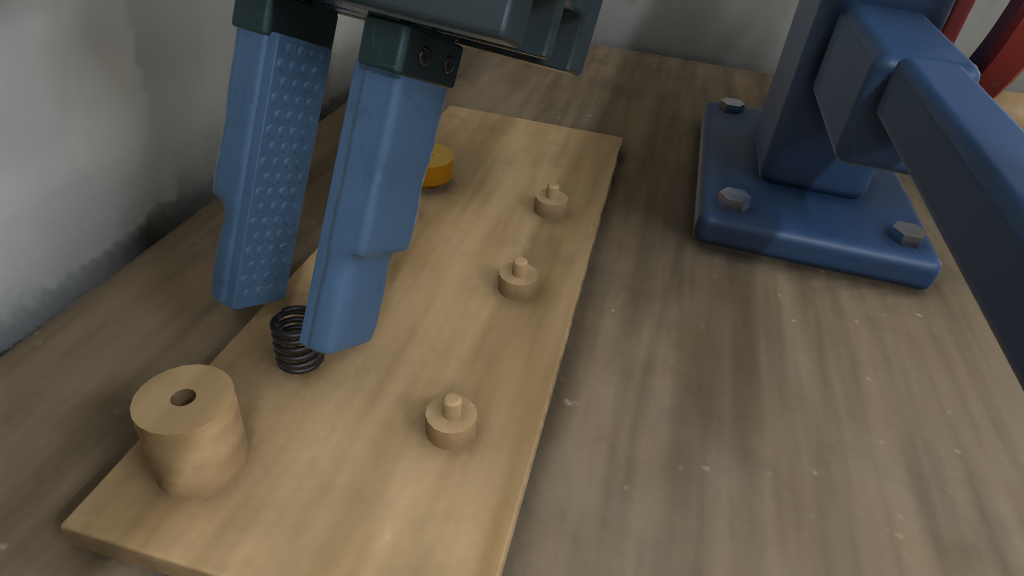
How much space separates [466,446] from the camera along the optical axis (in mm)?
176

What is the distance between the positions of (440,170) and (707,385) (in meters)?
0.14

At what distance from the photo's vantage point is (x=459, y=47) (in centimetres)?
16.0

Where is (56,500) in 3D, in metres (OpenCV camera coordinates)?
(-0.114, 0.053, 0.161)

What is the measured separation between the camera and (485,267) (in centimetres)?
24.4

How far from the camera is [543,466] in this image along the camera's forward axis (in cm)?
18.3

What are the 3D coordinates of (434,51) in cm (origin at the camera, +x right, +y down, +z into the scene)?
(-1.8, -5.5, 15.2)

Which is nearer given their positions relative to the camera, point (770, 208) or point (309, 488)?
point (309, 488)

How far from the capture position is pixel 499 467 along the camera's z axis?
0.563ft

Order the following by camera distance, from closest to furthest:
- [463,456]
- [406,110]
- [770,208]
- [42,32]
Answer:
[406,110] < [463,456] < [42,32] < [770,208]

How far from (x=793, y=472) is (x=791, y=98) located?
170mm

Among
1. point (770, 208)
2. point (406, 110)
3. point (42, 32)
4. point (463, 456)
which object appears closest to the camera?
point (406, 110)

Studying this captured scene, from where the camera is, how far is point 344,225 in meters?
0.16

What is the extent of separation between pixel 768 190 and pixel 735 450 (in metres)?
0.15

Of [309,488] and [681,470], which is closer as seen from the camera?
[309,488]

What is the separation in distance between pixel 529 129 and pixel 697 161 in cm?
9.4

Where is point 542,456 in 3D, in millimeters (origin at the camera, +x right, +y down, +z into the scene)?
(9, 48, 186)

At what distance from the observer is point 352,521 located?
15.5 cm

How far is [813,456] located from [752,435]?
1.8cm

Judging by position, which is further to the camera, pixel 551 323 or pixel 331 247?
pixel 551 323

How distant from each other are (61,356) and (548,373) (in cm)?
15.1

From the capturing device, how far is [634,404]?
205mm

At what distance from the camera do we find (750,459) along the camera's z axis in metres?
0.19
